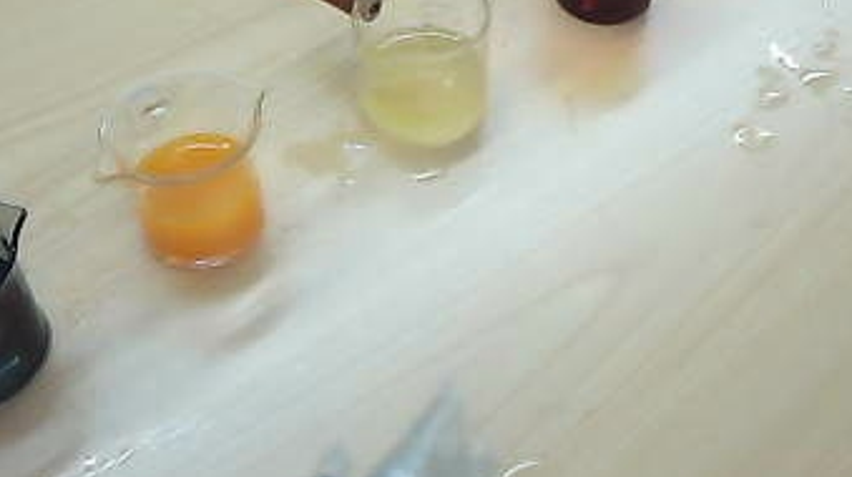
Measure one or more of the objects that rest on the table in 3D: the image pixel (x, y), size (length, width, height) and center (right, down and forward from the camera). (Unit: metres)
- glass cup with orange liquid: [187, 144], [0.067, 0.059, 0.049], [-0.097, -0.028, 0.468] m

